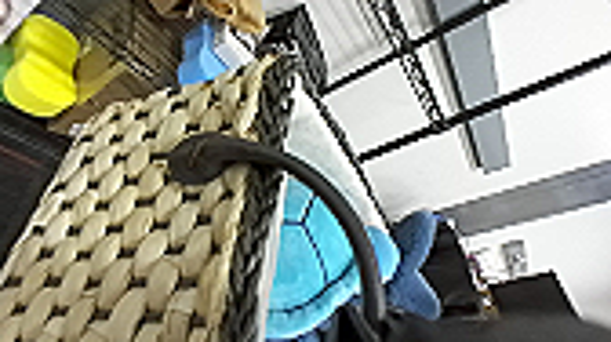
<question>Depth estimate for the spot at pixel 561,205, please. Report lengths in metres. A rough figure will do. Digits only.</question>
<answer>1.2</answer>
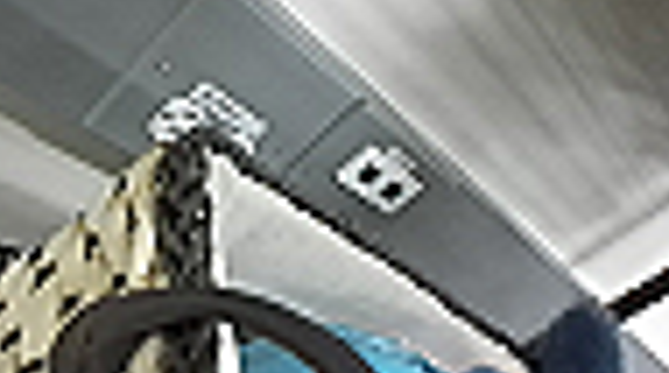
<question>Depth estimate for the spot at pixel 637,45, please. Report lengths in metres. A rough figure will do. Digits only.</question>
<answer>0.5</answer>
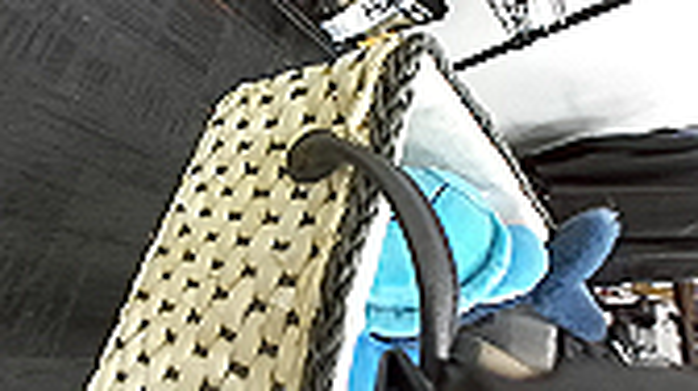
<question>Depth estimate for the spot at pixel 658,251, please. Report lengths in metres. A rough figure will do. Digits only.</question>
<answer>1.1</answer>
